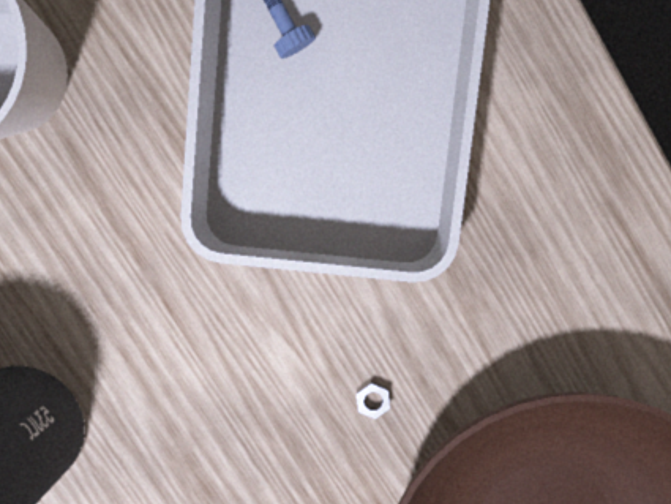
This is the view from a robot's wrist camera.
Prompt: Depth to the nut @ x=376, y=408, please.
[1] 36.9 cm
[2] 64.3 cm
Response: [1] 36.9 cm

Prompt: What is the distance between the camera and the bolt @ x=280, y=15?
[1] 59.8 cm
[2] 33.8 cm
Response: [2] 33.8 cm

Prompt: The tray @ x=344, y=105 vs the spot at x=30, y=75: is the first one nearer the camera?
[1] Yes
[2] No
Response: [2] No

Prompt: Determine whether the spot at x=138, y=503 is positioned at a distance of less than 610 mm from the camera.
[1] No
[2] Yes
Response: [2] Yes

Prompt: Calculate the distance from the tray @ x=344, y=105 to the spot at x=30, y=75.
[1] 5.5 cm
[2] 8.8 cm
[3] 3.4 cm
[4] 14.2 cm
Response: [4] 14.2 cm

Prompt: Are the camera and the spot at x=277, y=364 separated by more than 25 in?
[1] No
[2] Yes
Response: [1] No

